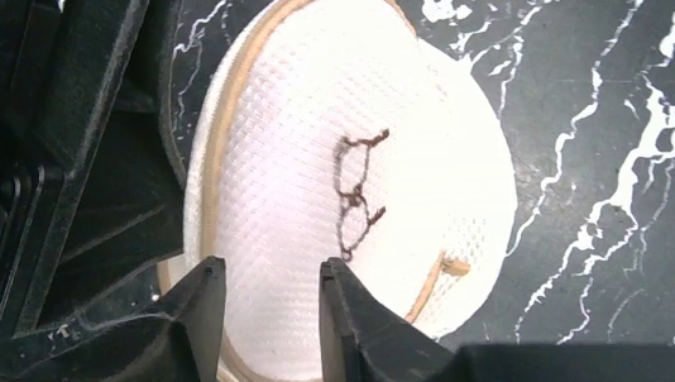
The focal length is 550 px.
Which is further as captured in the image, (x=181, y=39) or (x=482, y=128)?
(x=181, y=39)

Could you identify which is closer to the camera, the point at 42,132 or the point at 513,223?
the point at 42,132

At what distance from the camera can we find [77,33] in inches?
4.15

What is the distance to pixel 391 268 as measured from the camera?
0.818ft

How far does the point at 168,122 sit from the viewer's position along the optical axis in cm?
13.4

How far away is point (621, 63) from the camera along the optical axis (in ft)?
0.97

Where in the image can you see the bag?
(317, 148)

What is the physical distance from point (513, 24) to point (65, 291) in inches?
10.04

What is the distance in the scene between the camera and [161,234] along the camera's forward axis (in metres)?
0.17

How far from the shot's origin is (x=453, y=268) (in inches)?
11.20

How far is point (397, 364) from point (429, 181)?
0.611 feet

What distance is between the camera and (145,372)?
0.254ft

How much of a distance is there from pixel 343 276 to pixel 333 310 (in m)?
0.02

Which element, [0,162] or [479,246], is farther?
[479,246]

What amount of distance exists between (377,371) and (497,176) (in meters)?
0.23

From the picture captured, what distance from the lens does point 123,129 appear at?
134 mm

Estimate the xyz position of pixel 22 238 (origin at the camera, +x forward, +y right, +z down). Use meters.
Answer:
(0.112, -0.068, 0.010)

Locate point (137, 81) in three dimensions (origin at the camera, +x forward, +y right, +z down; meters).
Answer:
(0.120, -0.045, -0.024)
